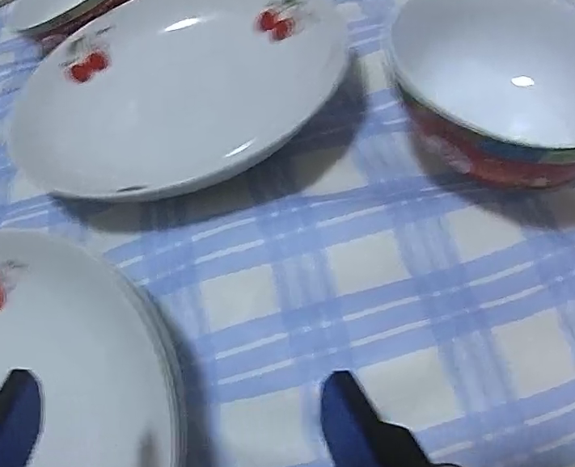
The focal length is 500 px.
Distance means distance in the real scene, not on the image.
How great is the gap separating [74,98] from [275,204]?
0.15 metres

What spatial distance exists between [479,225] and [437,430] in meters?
0.08

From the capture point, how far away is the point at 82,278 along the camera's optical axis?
0.584 ft

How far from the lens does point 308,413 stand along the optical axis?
16.0 cm

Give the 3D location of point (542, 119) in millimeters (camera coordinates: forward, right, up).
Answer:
(220, 128, 55)

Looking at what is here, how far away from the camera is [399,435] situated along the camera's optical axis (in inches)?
3.55

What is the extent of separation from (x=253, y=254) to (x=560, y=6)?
18.6 centimetres

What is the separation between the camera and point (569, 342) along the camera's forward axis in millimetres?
158

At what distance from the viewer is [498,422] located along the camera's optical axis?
0.478 feet

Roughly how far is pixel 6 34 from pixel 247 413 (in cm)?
40.6

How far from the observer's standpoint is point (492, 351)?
0.529ft

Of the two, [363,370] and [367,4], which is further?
[367,4]

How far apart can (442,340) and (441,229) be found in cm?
4.6

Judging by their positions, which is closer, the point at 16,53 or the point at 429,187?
the point at 429,187

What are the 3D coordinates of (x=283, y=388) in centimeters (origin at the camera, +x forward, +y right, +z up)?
(16.7, 0.0, -5.3)

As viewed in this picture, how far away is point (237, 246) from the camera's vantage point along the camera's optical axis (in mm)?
200

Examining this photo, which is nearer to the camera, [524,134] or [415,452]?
[415,452]

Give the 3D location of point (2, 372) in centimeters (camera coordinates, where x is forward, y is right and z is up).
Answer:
(18.4, -12.1, -6.1)

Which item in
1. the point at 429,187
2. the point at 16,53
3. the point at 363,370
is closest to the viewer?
the point at 363,370

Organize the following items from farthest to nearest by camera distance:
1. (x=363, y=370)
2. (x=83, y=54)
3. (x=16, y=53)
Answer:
1. (x=16, y=53)
2. (x=83, y=54)
3. (x=363, y=370)

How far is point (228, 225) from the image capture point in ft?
0.67

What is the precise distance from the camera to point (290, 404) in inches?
6.42

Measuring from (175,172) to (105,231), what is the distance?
0.141 ft
